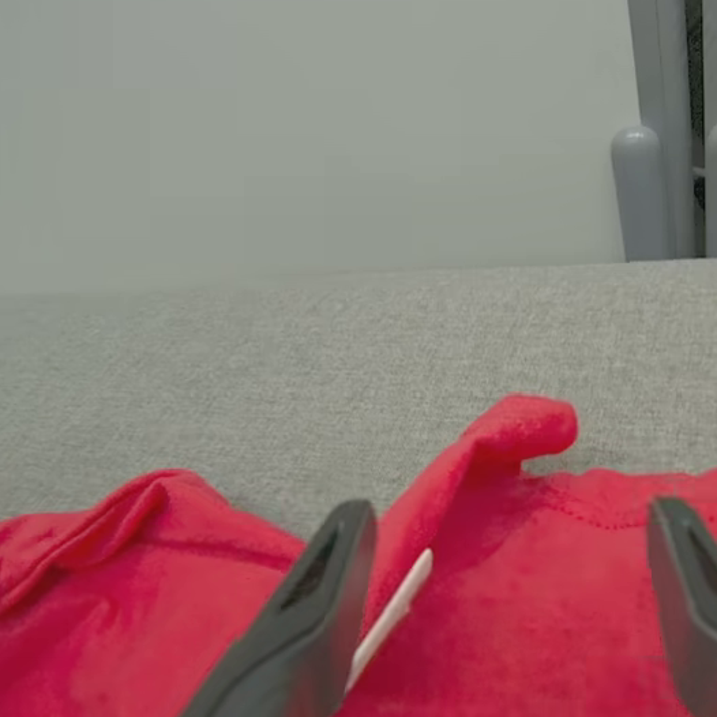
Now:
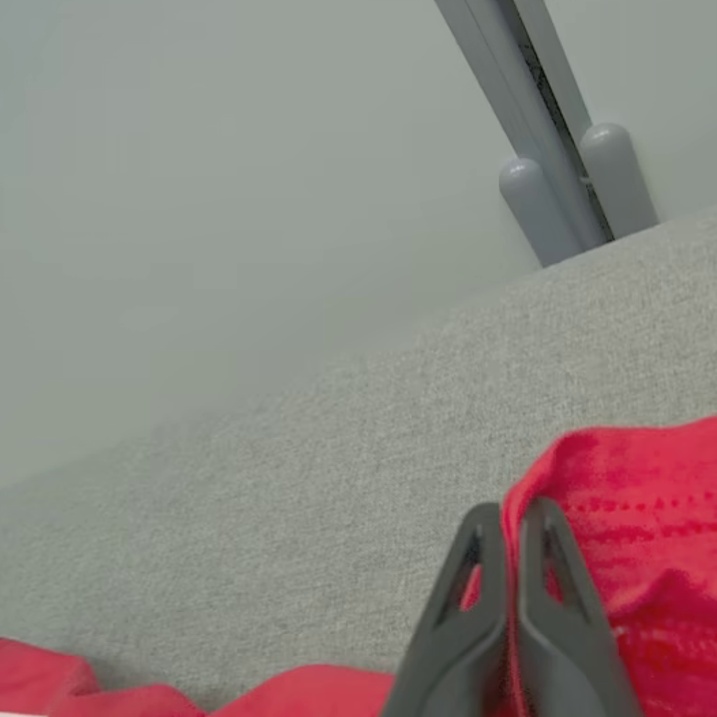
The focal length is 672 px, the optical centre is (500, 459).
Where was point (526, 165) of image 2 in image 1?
[646, 135]
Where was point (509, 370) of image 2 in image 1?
[610, 366]
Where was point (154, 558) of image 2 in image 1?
[161, 438]
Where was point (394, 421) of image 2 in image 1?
[467, 379]
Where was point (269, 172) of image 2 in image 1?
[376, 50]
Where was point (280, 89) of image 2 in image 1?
out of view
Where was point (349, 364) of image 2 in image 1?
[426, 296]
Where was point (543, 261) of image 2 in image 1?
[624, 238]
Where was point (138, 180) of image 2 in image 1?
[234, 12]
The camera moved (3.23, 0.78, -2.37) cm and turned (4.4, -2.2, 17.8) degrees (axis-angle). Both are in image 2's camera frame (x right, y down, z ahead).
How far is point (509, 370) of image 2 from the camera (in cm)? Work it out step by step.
Same point in image 1: (610, 366)
Lens distortion: small
With the camera's turn undone = (610, 366) rotated by (-4.4, 2.2, -17.8) degrees = (609, 384)
Parallax in x = 609 - 509 = 100 px
Pixels from centre = 609 - 500 = 109 px
Depth = (focal length * move right - pixels from centre * move ahead) / parallax = (672 * 3.23 - 109 * (-2.37)) / 100 = (2170.56 - (-258.33)) / 100 = 2428.89 / 100 = 24.3 cm
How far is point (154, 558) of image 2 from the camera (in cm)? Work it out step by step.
Same point in image 1: (161, 438)
Lens distortion: small
With the camera's turn undone = (161, 438) rotated by (-4.4, 2.2, -17.8) degrees = (208, 588)
Parallax in x = 208 - 154 = 54 px
Pixels from centre = 208 - 500 = -292 px
Depth = (focal length * move right - pixels from centre * move ahead) / parallax = (672 * 3.23 - (-292) * (-2.37)) / 54 = (2170.56 - 692.04) / 54 = 1478.52 / 54 = 27.4 cm
